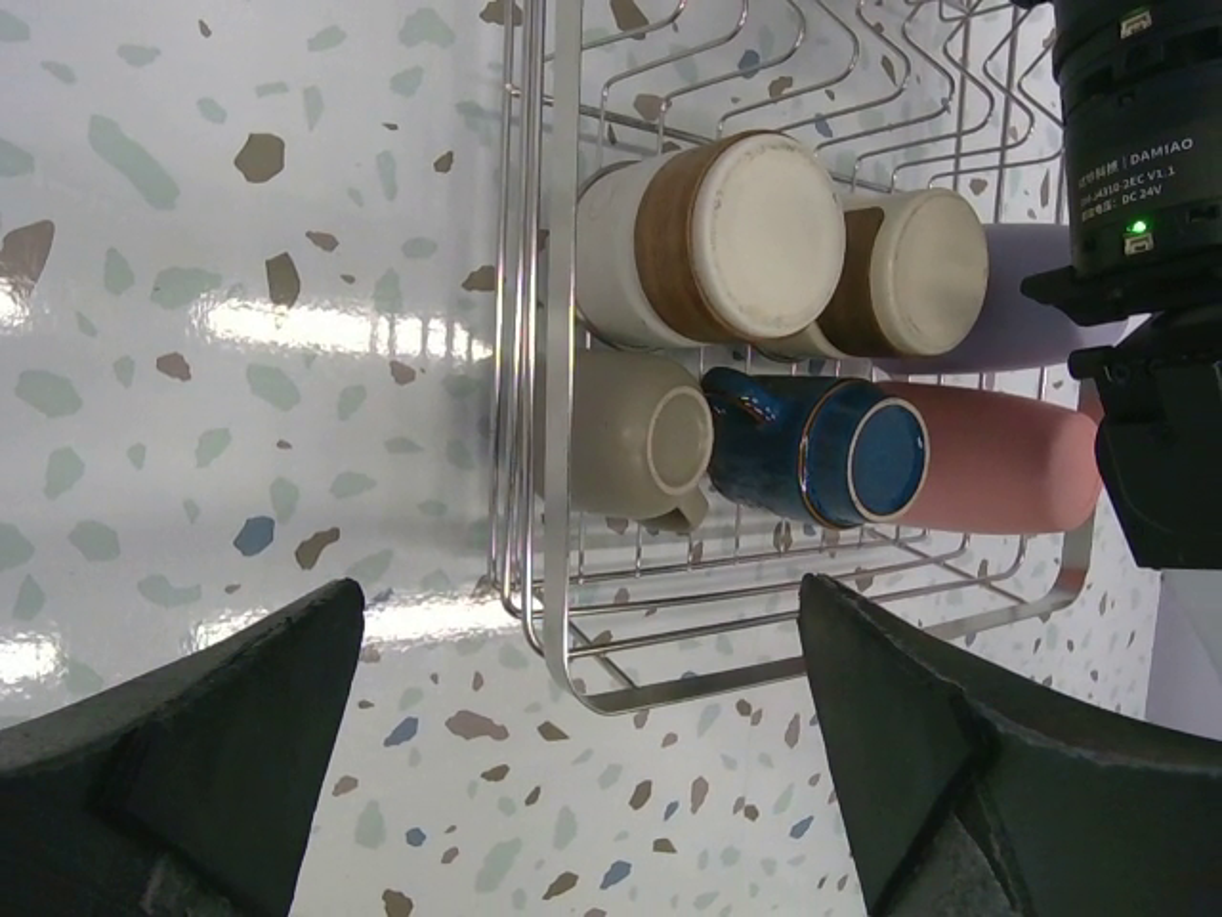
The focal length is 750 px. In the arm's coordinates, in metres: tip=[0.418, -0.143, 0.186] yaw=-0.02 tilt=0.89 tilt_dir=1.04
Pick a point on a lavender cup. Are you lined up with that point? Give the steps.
Lavender cup: pixel (1007, 333)
Spot straight below the gripper: (373, 488)
Error right in the picture ≈ 0.251 m
Error up in the picture ≈ 0.065 m
Picture right, in the arm's axes = (cos(yaw), sin(yaw)) = (cos(-0.02), sin(-0.02)) = (1.000, -0.020)
Picture up, in the arm's axes = (-sin(yaw), cos(yaw)) = (0.020, 1.000)
Move = error right * picture right + error up * picture up = 0.251 * (1.000, -0.020) + 0.065 * (0.020, 1.000) = (0.252, 0.060) m
Target = tip + move = (0.418, -0.143) + (0.252, 0.060) = (0.670, -0.083) m
Length of the move = sqrt(0.252^2 + 0.060^2) = 0.259 m
Lined up (within 0.02 m)? 0.259 >= 0.02, so no
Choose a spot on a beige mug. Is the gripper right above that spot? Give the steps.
Beige mug: pixel (640, 440)
Spot straight below the gripper: (373, 488)
Error right in the picture ≈ 0.070 m
Error up in the picture ≈ 0.021 m
Picture right, in the arm's axes = (cos(yaw), sin(yaw)) = (cos(-0.02), sin(-0.02)) = (1.000, -0.020)
Picture up, in the arm's axes = (-sin(yaw), cos(yaw)) = (0.020, 1.000)
Move = error right * picture right + error up * picture up = 0.070 * (1.000, -0.020) + 0.021 * (0.020, 1.000) = (0.070, 0.020) m
Target = tip + move = (0.418, -0.143) + (0.070, 0.020) = (0.488, -0.123) m
Length of the move = sqrt(0.070^2 + 0.020^2) = 0.073 m
Lined up (within 0.02 m)? 0.073 >= 0.02, so no
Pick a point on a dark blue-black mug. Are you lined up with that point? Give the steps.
Dark blue-black mug: pixel (841, 449)
Spot straight below the gripper: (373, 488)
Error right in the picture ≈ 0.151 m
Error up in the picture ≈ 0.017 m
Picture right, in the arm's axes = (cos(yaw), sin(yaw)) = (cos(-0.02), sin(-0.02)) = (1.000, -0.020)
Picture up, in the arm's axes = (-sin(yaw), cos(yaw)) = (0.020, 1.000)
Move = error right * picture right + error up * picture up = 0.151 * (1.000, -0.020) + 0.017 * (0.020, 1.000) = (0.151, 0.014) m
Target = tip + move = (0.418, -0.143) + (0.151, 0.014) = (0.569, -0.129) m
Length of the move = sqrt(0.151^2 + 0.014^2) = 0.152 m
Lined up (within 0.02 m)? 0.152 >= 0.02, so no
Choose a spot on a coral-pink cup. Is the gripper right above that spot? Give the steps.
Coral-pink cup: pixel (1012, 469)
Spot straight below the gripper: (373, 488)
Error right in the picture ≈ 0.238 m
Error up in the picture ≈ 0.007 m
Picture right, in the arm's axes = (cos(yaw), sin(yaw)) = (cos(-0.02), sin(-0.02)) = (1.000, -0.020)
Picture up, in the arm's axes = (-sin(yaw), cos(yaw)) = (0.020, 1.000)
Move = error right * picture right + error up * picture up = 0.238 * (1.000, -0.020) + 0.007 * (0.020, 1.000) = (0.238, 0.002) m
Target = tip + move = (0.418, -0.143) + (0.238, 0.002) = (0.656, -0.141) m
Length of the move = sqrt(0.238^2 + 0.002^2) = 0.238 m
Lined up (within 0.02 m)? 0.238 >= 0.02, so no
